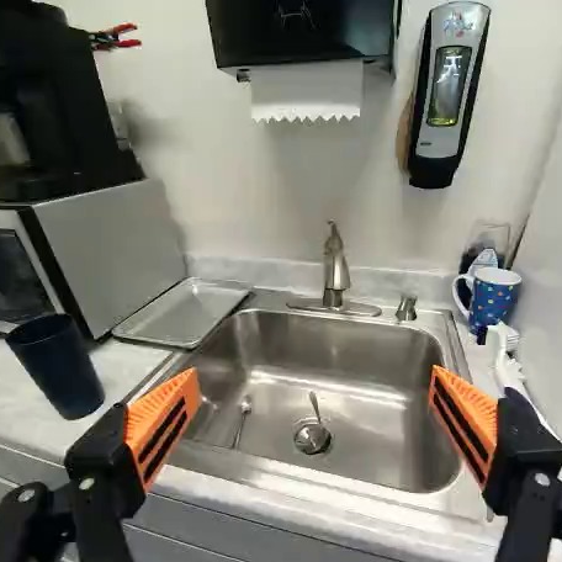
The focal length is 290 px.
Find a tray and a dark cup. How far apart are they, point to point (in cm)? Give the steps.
Tray: at (184, 311), depth ~ 81.3 cm
Dark cup: at (57, 366), depth ~ 44.7 cm
Gap across the image ~ 9.1 cm
Depth gap = 81.3 - 44.7 = 36.6 cm
Straight-line distance = sqrt(gap across the image**2 + depth gap**2) = sqrt(9.1**2 + 36.6**2) = 37.7 cm
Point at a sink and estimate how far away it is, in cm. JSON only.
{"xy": [404, 424], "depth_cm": 71.3}
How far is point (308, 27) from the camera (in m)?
0.440
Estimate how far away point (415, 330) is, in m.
0.715
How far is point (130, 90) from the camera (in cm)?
75.1
